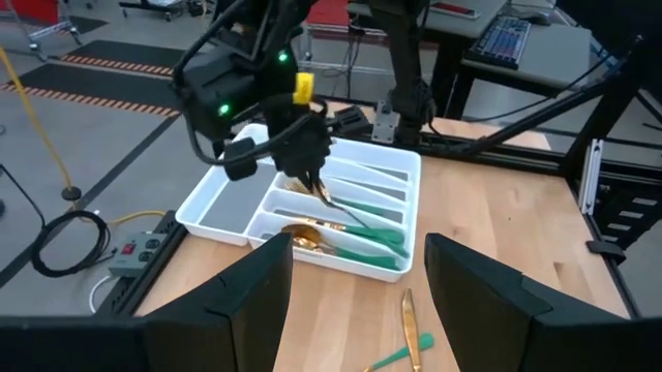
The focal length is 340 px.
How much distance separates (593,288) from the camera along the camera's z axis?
1.761ft

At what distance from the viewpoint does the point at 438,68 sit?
1104 millimetres

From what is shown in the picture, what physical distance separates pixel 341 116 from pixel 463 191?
15.31 inches

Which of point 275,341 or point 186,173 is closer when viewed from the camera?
point 275,341

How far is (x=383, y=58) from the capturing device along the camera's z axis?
2684mm

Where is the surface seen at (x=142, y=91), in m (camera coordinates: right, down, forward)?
(-1.548, -0.796, 2.688)

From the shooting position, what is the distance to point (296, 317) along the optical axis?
1.575 ft

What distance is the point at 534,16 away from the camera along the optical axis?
1338 mm

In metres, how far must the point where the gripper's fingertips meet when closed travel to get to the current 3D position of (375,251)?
0.46

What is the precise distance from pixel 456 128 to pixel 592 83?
0.30m

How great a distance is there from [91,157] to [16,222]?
567 millimetres

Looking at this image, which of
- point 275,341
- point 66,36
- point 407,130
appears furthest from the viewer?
point 66,36

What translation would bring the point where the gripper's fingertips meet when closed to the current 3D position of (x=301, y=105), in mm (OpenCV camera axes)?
(-46, -113, 264)

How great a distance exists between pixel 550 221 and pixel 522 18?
103.7cm

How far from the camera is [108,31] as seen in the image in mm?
3570

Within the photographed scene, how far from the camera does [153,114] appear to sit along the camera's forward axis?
8.047ft

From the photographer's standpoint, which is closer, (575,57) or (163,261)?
(163,261)

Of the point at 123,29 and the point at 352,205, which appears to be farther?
the point at 123,29

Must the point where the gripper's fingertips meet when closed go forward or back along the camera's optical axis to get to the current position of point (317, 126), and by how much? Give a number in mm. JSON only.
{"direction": "forward", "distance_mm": 257}

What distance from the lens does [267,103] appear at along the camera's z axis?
1.172ft

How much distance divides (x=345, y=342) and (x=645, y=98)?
11.814 ft

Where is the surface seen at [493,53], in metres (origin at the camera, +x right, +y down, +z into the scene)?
(0.486, -0.415, 1.011)

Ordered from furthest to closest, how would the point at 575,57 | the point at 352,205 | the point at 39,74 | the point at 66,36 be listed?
the point at 66,36 → the point at 39,74 → the point at 575,57 → the point at 352,205

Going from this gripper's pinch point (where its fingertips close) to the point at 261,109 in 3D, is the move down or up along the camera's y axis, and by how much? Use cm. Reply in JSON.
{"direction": "up", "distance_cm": 10.5}

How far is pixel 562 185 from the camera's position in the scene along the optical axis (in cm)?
71.8

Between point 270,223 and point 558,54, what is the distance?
1.11 metres

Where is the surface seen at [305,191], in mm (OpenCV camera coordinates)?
(-54, 3, 644)
